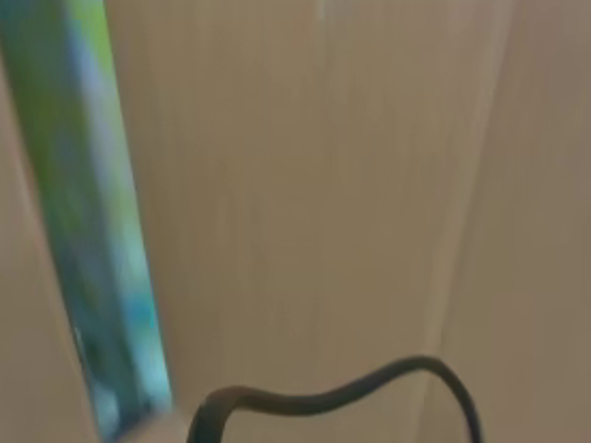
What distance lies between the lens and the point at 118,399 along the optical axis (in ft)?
1.771

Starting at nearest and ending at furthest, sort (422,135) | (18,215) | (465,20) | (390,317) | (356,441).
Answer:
(465,20) < (422,135) < (390,317) < (18,215) < (356,441)

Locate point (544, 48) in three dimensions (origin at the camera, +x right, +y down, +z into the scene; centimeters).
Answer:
(8.0, -5.6, 24.0)

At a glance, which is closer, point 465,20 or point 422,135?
point 465,20

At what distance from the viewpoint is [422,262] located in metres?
0.315

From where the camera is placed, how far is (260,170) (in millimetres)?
351

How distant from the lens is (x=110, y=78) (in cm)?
39.8

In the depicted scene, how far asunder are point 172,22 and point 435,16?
0.138m

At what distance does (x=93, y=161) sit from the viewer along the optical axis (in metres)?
0.440

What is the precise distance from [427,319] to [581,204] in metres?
0.098

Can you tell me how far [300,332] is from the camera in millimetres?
399

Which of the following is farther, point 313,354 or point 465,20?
point 313,354

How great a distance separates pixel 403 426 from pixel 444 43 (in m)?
0.217

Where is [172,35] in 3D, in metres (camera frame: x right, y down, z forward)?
(-0.061, -0.092, 0.343)

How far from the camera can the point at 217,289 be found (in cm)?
43.3

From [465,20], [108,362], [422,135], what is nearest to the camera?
[465,20]

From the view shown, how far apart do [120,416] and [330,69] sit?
1.224 feet

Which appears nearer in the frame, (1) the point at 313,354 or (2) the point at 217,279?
(1) the point at 313,354

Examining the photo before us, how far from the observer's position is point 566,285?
0.277 metres

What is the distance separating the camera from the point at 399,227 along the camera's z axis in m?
0.314

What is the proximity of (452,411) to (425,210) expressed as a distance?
116 millimetres

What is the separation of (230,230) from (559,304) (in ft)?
0.591

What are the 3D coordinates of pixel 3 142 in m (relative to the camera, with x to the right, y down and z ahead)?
(-0.155, -0.042, 0.357)
